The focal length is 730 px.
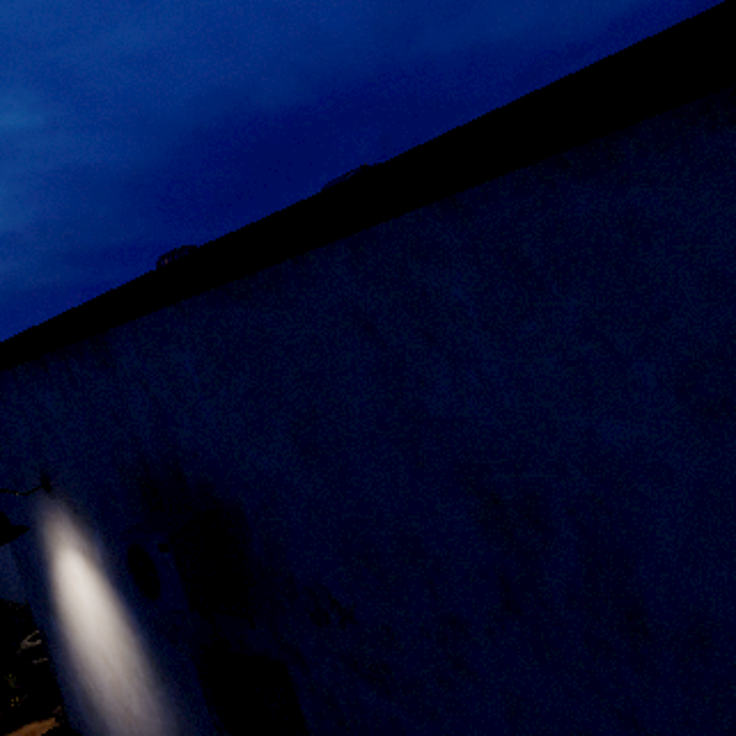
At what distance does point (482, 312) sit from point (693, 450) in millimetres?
1053

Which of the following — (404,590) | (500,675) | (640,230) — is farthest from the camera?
(404,590)

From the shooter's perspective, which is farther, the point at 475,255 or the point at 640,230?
the point at 475,255

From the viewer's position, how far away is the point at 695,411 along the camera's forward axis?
9.41ft

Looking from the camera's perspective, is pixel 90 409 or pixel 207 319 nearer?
pixel 207 319

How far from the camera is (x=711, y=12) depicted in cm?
221

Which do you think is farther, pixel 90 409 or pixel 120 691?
pixel 120 691

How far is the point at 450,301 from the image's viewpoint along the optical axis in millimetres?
3499

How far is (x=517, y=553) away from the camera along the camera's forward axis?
376 cm

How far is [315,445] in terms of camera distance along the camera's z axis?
15.0ft

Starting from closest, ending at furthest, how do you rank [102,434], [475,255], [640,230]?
[640,230] → [475,255] → [102,434]

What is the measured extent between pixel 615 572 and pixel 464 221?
169 centimetres

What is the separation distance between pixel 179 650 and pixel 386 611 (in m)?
2.81

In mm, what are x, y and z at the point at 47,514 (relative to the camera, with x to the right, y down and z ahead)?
(-3196, 1394, 7936)

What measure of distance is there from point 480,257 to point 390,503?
162cm

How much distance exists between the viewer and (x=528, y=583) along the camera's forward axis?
3.78 meters

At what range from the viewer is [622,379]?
3.03m

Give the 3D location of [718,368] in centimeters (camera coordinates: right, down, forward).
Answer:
(132, -1, 274)

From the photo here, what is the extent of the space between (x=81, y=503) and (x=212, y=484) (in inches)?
91.5

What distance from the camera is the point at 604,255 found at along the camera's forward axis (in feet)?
9.46

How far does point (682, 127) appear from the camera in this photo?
2.49m

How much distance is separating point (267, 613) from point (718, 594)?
3334 mm

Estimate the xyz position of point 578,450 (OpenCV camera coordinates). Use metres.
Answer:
(0.93, 0.34, 3.30)
